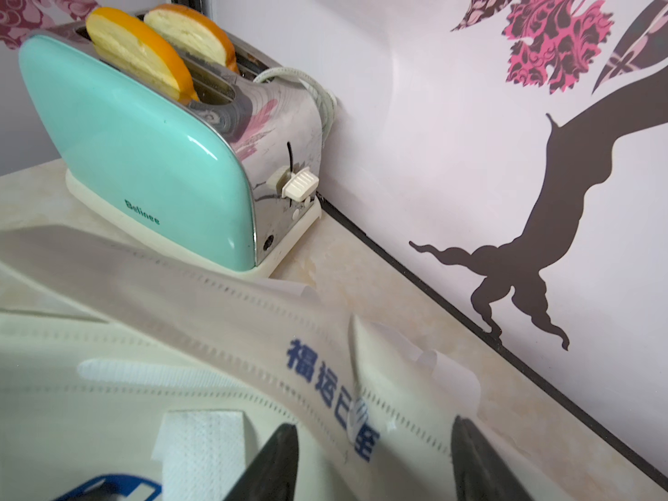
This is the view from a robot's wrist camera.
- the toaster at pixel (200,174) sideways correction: 6.1in to the left
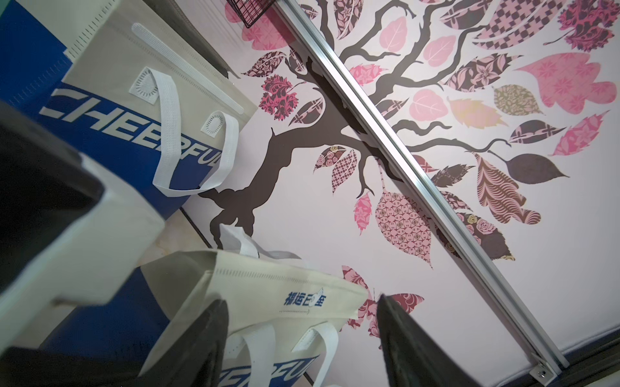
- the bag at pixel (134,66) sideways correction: 6.2in to the left
